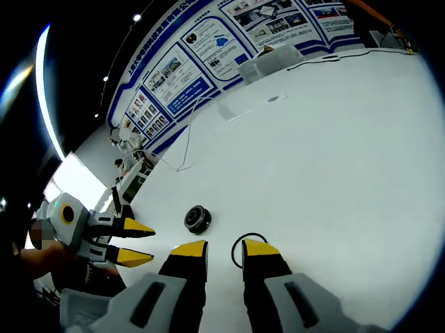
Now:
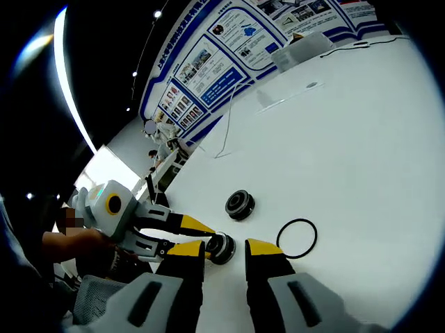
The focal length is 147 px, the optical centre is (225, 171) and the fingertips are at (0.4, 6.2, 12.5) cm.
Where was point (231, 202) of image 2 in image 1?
[189, 217]
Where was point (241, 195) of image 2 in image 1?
[197, 211]
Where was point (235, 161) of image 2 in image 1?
[194, 175]
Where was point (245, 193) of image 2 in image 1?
[201, 208]
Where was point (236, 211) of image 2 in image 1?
[193, 226]
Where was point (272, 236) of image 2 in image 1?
[228, 248]
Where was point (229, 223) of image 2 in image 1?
[189, 235]
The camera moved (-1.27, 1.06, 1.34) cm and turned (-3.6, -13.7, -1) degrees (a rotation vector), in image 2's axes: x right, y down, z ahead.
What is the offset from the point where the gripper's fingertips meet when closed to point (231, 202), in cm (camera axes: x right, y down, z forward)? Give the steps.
Same point in image 1: (189, 217)
Lens distortion: small
Corrected for the turn = (189, 217) rotated by (3.6, 13.7, 1) degrees = (224, 206)
Disparity in x = 224 - 231 = -7 px, too small to triangulate
Depth ≈ 20.9 cm
Right of the camera ≈ 1.0 cm
Down from the camera ≈ 4.5 cm
From the fingertips = (right, down, depth) - fingertips = (1.0, 4.5, 20.9) - (0.4, 6.2, 12.5) = (0.6, -1.7, 8.4) cm
Between the fingers? no
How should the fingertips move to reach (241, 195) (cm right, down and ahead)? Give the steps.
Same point in image 1: (197, 211)
Lens distortion: small
Corrected for the turn = (197, 211) rotated by (3.6, 13.7, 1) degrees = (232, 200)
Disparity in x = 232 - 241 = -9 px, too small to triangulate
Depth ≈ 20.6 cm
Right of the camera = (x - centre x) · depth / focal length = (241 - 225) · 20.6 / 147 = 2.2 cm
Down from the camera = (y - centre y) · depth / focal length = (195 - 171) · 20.6 / 147 = 3.4 cm
From the fingertips = (right, down, depth) - fingertips = (2.2, 3.4, 20.6) - (0.4, 6.2, 12.5) = (1.8, -2.8, 8.1) cm
Between the fingers? no
